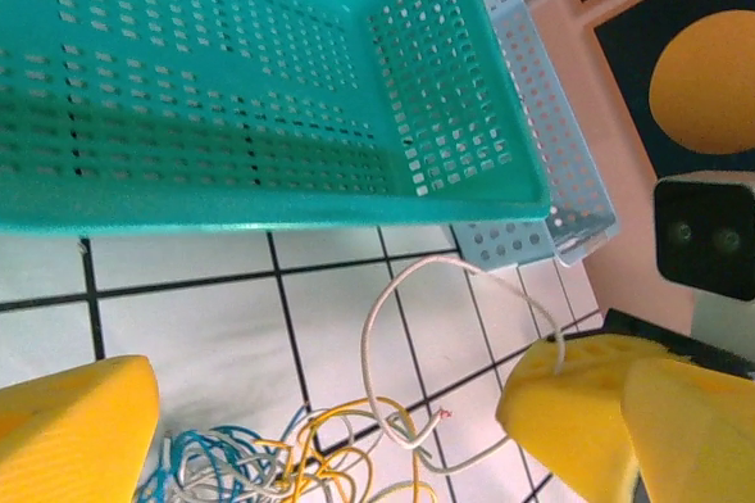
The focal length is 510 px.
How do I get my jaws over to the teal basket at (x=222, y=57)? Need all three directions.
In the tool frame, the teal basket is offset from the fingertips by 10.1 centimeters to the left, 1.1 centimeters up and 25.1 centimeters forward.
